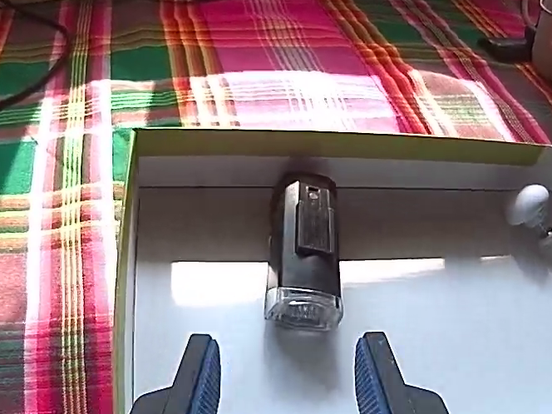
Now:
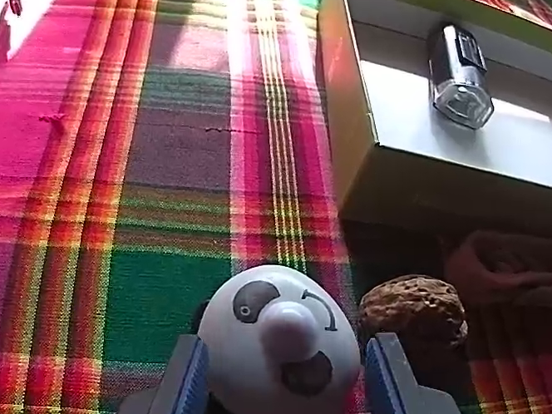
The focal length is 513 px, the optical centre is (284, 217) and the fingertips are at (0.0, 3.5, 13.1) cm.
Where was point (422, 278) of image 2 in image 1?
out of view
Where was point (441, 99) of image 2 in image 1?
[274, 310]
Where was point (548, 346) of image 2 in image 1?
out of view
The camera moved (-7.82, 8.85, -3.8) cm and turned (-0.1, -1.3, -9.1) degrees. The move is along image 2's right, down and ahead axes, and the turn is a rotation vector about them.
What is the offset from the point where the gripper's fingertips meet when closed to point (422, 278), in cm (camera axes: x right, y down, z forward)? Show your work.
In image 1: out of view, so can't triangulate
Estimated depth ≈ 14.0 cm
Right of the camera = (x - centre x) × depth / focal length = (422 - 284) × 14.0 / 513 = 3.8 cm
Down from the camera = (y - centre y) × depth / focal length = (278 - 217) × 14.0 / 513 = 1.7 cm
From the fingertips = (right, down, depth) - fingertips = (3.8, 1.7, 14.0) - (0.0, 3.5, 13.1) = (3.8, -1.8, 0.9) cm
Between the fingers? maybe
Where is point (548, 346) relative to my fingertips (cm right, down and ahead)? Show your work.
In image 1: out of view, so can't triangulate
Estimated depth ≈ 16.7 cm
Right of the camera ≈ 9.7 cm
Down from the camera ≈ 4.7 cm
From the fingertips = (right, down, depth) - fingertips = (9.7, 4.7, 16.7) - (0.0, 3.5, 13.1) = (9.7, 1.2, 3.6) cm
Between the fingers? no
